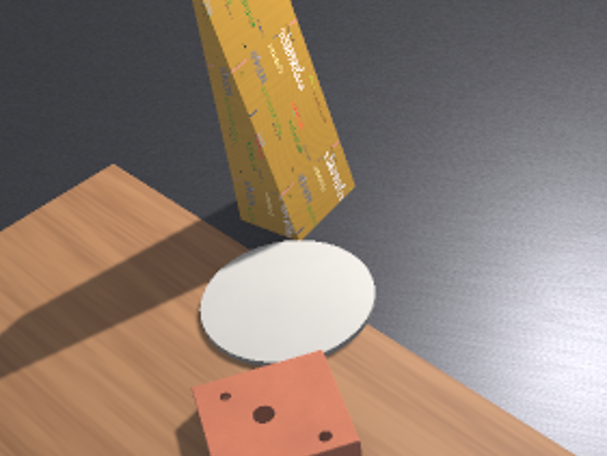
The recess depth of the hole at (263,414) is 9 millimeters.
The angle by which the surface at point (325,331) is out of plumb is 90°.
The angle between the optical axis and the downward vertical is 51°.
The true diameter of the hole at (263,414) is 12 millimeters.
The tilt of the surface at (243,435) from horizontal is 0°.
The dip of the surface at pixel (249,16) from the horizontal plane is 76°.
